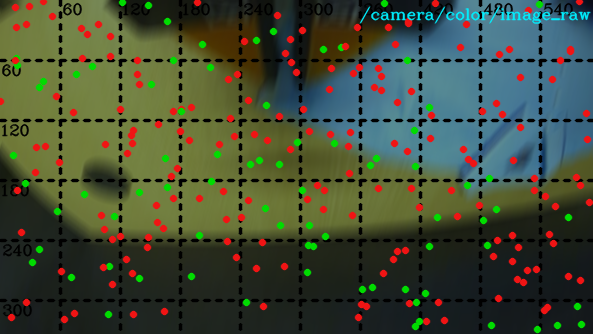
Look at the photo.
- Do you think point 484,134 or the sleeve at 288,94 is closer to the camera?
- The sleeve at 288,94 is nearer.
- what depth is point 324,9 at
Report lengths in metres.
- Estimated at 0.065 m.
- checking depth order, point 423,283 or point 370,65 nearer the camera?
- Going with point 370,65.
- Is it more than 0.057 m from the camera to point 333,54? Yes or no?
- yes
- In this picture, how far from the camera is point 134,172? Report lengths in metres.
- Roughly 0.210 m.
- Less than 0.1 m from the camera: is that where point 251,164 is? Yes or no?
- no
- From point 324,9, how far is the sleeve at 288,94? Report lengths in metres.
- About 0.094 m.
